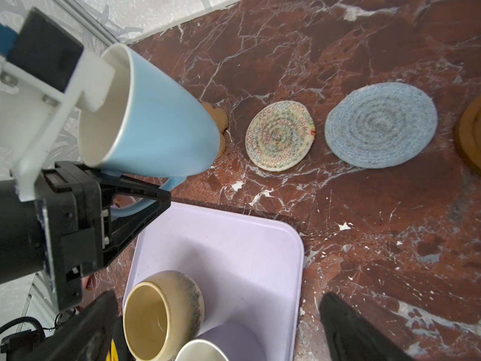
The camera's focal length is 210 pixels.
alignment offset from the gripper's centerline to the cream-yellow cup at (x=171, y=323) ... left: 49 millimetres; down: 161 millimetres
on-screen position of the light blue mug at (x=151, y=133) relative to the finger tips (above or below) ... above
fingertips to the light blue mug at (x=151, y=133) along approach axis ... 77 millimetres
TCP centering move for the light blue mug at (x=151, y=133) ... left: 41 millimetres; up: 53 millimetres
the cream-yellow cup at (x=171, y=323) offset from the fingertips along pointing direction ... 87 millimetres
